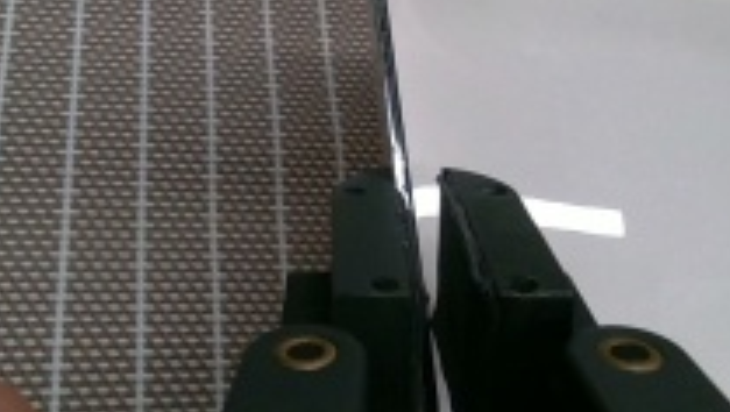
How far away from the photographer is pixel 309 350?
0.073 meters

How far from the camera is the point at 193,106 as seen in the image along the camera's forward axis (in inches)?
5.80

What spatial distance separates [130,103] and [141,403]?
5.6cm

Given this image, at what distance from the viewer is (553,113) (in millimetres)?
149

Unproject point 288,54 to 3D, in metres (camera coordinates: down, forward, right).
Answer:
(-0.032, 0.160, -0.016)

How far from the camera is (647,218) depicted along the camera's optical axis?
14.6cm

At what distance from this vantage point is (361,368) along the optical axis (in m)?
0.070

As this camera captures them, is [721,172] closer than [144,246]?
No

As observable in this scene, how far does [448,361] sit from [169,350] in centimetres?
5.5

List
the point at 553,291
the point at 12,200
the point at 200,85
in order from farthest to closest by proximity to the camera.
the point at 200,85
the point at 12,200
the point at 553,291

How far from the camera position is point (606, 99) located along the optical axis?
6.19 inches

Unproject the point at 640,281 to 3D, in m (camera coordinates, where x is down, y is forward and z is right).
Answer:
(0.014, 0.138, 0.050)

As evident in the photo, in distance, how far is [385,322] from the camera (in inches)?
3.07

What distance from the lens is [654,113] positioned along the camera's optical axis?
16.0 cm

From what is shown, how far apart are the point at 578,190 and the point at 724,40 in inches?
2.44

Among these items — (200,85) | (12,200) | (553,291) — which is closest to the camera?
(553,291)

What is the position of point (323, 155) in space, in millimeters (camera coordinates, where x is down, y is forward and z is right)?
(-10, 152, -8)

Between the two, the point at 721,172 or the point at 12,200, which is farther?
the point at 721,172

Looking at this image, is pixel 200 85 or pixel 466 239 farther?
pixel 200 85

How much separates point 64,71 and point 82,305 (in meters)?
0.046

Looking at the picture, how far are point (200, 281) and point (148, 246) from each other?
0.036 ft

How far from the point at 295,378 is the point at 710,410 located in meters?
0.035

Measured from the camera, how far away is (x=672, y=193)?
0.151m
